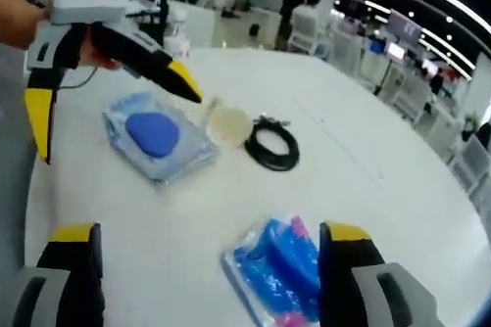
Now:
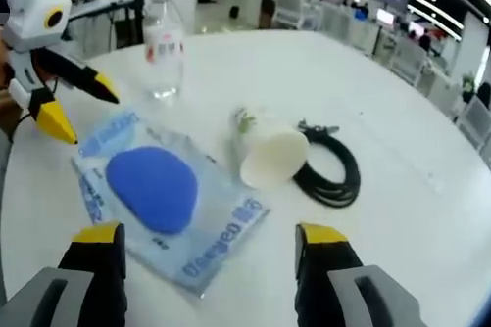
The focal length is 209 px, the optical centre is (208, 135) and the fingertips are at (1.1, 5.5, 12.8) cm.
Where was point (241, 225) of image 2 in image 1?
[199, 157]
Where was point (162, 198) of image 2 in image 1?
[157, 138]
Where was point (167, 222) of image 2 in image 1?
[156, 151]
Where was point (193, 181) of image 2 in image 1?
[177, 133]
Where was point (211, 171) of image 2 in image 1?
[189, 130]
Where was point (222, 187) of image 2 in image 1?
[194, 139]
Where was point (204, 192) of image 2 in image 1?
[182, 140]
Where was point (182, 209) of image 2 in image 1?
[167, 146]
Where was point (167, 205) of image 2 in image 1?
[158, 142]
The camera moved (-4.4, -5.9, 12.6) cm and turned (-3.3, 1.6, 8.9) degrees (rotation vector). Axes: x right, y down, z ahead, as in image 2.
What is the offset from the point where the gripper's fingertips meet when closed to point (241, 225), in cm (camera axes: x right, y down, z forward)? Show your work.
In image 1: (199, 157)
Lens distortion: too large to triangulate
Depth by eye ≈ 16.0 cm
Right of the camera ≈ 2.8 cm
Down from the camera ≈ 7.5 cm
From the fingertips = (right, down, depth) − fingertips = (2.8, 7.5, 16.0) − (1.1, 5.5, 12.8) = (1.7, 2.0, 3.2) cm
If I closed now, would that point be between the fingertips? no
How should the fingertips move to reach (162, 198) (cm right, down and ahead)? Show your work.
In image 1: (157, 138)
Lens distortion: small
With the camera's turn undone = (157, 138) rotated by (3.3, -1.6, -8.9) degrees = (151, 134)
Parallax in y = 134 − 198 = -64 px
Pixels from centre = 134 − 135 = -1 px
Depth = (focal length × move down − pixels from centre × move ahead) ÷ parallax = (209 × (-5.9) − (-1) × 12.6) ÷ (-64) = (-1233.1 − (-12.6)) ÷ (-64) = -1220.5 ÷ (-64) = 19.1 cm
Right of the camera ≈ -4.4 cm
Down from the camera ≈ 6.0 cm
From the fingertips = (right, down, depth) − fingertips = (-4.4, 6.0, 19.1) − (1.1, 5.5, 12.8) = (-5.5, 0.5, 6.3) cm
If I closed now, would that point be between the fingertips? no
